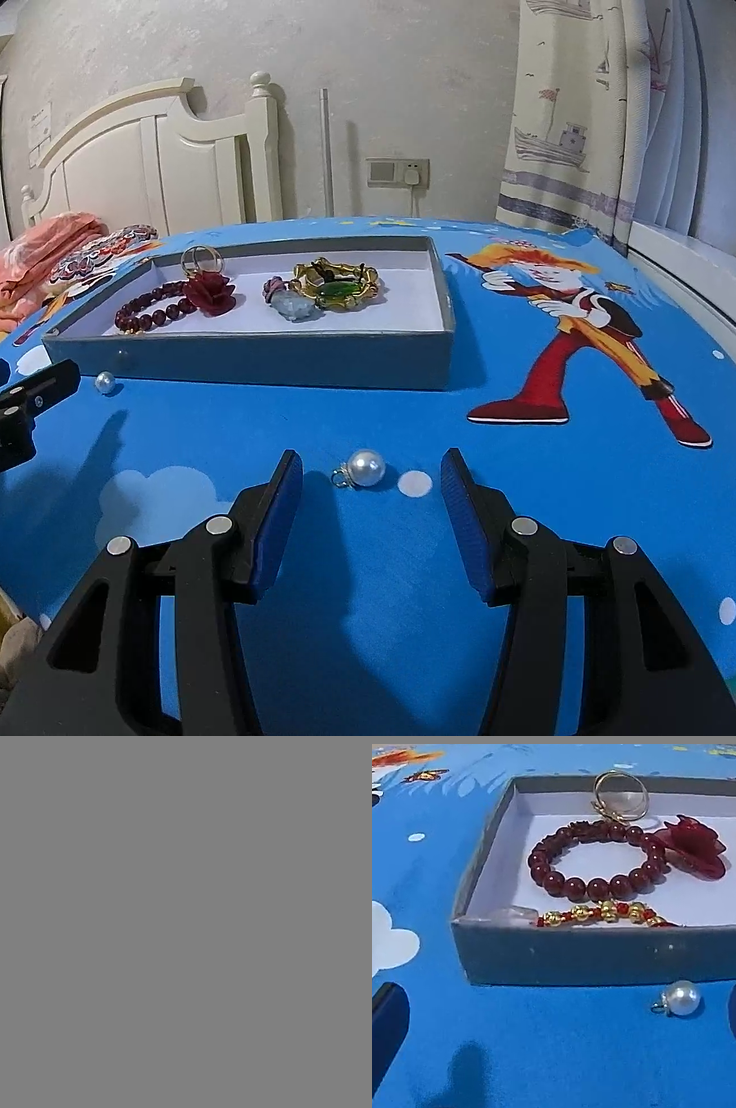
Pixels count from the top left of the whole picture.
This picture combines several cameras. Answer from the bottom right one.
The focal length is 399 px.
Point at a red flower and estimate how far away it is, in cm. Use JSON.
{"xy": [690, 853], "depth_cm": 22.1}
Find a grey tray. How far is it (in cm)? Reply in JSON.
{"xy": [701, 952], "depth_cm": 14.5}
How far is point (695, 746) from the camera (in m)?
0.49
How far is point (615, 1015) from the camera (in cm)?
14.6
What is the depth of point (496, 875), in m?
0.21
